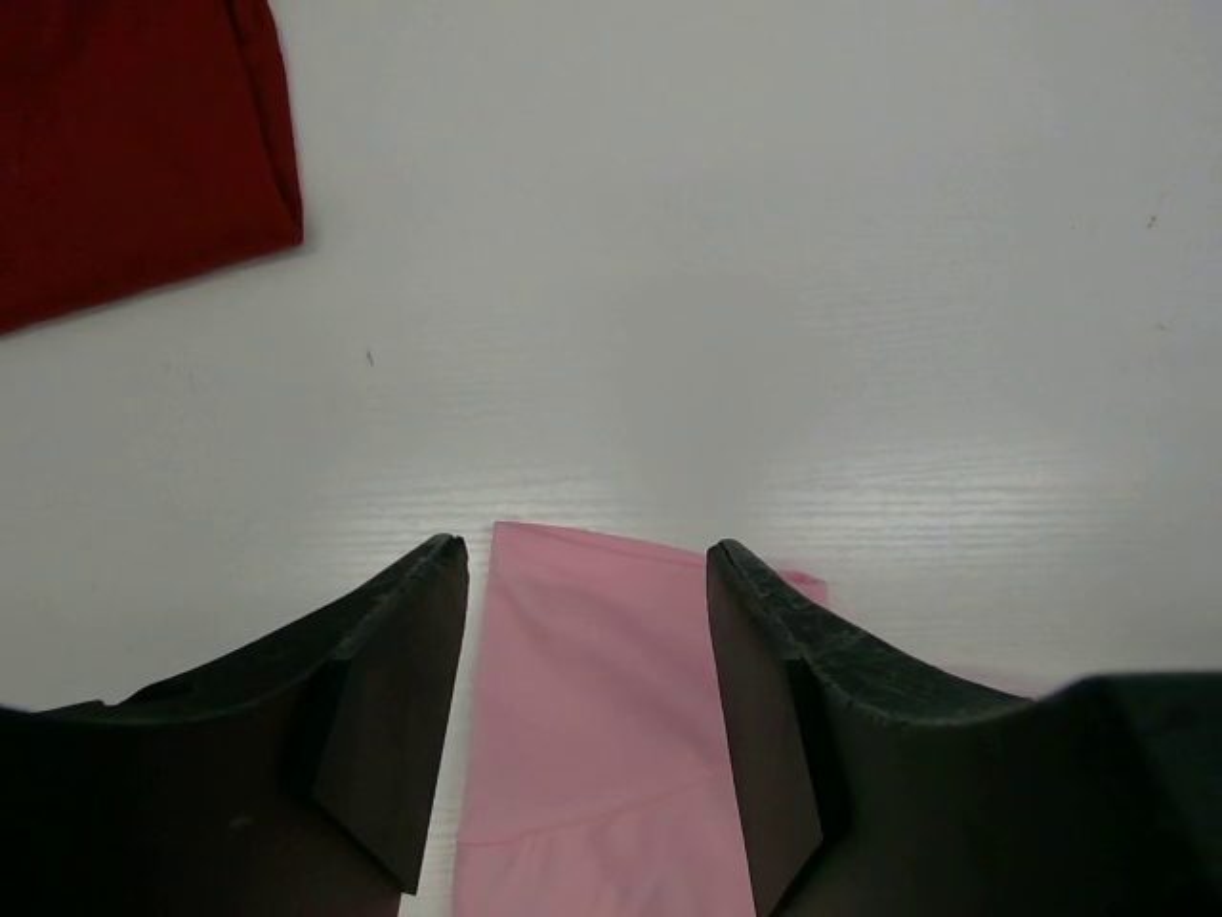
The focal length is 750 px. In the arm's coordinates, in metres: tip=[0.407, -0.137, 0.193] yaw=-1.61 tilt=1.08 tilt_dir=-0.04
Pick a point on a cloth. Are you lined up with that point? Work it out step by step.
Cloth: at (600, 810)
Spot straight below the gripper: (604, 585)
Offset right in the picture ≈ -0.002 m
Offset up in the picture ≈ -0.091 m
Picture right, in the arm's axes = (cos(yaw), sin(yaw)) = (cos(-1.61), sin(-1.61)) = (-0.039, -0.999)
Picture up, in the arm's axes = (-sin(yaw), cos(yaw)) = (0.999, -0.039)
Move = offset right × picture right + offset up × picture up = -0.002 × (-0.039, -0.999) + (-0.091) × (0.999, -0.039) = (-0.091, 0.006) m
New position = tip + move = (0.407, -0.137) + (-0.091, 0.006) = (0.316, -0.131) m
Distance to move = √((-0.091)² + 0.006²) = 0.091 m
Lined up (within 0.02 m)? 0.091 ≥ 0.02, so no
